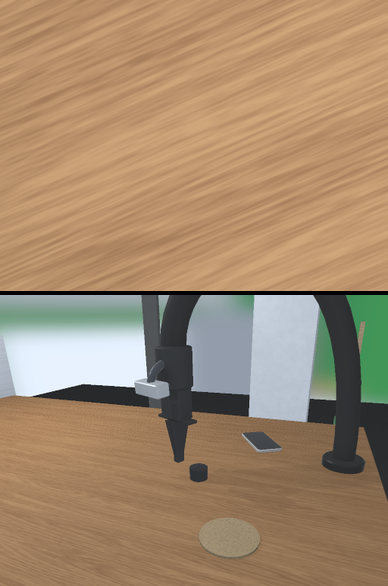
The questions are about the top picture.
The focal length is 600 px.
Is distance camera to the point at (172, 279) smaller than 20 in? yes
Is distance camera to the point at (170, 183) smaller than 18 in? yes
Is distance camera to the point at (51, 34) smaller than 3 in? no
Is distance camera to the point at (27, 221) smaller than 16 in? yes
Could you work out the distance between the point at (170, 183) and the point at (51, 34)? about 62 mm
